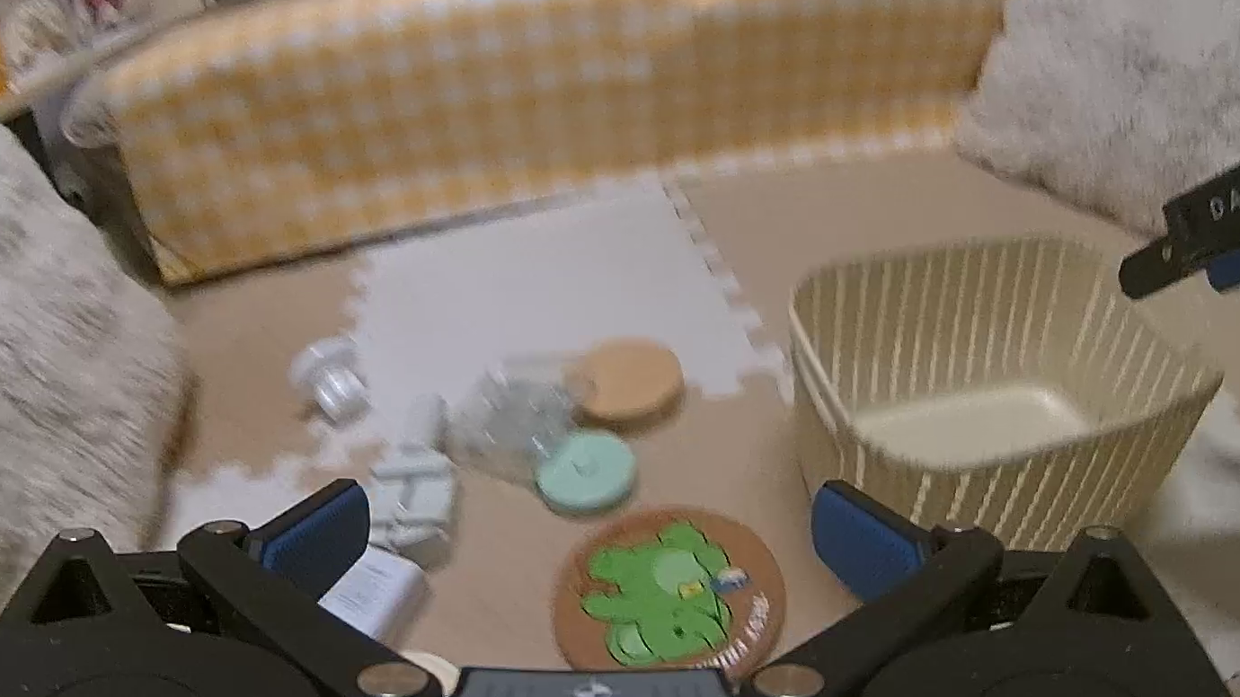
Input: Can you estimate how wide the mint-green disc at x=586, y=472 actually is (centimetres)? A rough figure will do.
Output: 5 cm.
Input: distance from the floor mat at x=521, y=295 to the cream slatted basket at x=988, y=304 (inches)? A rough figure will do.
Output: 13 in.
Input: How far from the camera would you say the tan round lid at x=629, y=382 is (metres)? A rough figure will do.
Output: 0.38 m.
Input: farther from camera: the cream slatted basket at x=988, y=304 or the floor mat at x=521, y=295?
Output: The floor mat.
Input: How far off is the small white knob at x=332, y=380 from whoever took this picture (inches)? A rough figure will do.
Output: 16 in.
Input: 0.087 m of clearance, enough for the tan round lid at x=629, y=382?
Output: Yep.
